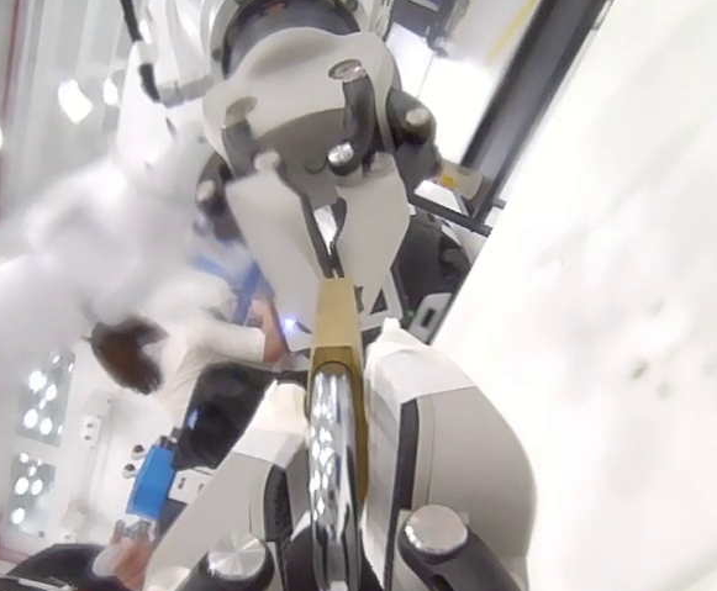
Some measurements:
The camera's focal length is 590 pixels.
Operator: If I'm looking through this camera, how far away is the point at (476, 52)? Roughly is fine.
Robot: 3.52 metres
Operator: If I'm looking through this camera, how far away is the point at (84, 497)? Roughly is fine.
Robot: 5.13 metres
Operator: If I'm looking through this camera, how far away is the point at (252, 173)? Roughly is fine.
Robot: 0.20 metres
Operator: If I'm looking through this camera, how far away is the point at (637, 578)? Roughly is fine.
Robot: 0.24 metres
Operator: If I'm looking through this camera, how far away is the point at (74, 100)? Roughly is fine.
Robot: 5.12 metres
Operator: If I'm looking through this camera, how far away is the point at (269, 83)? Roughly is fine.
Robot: 0.24 metres
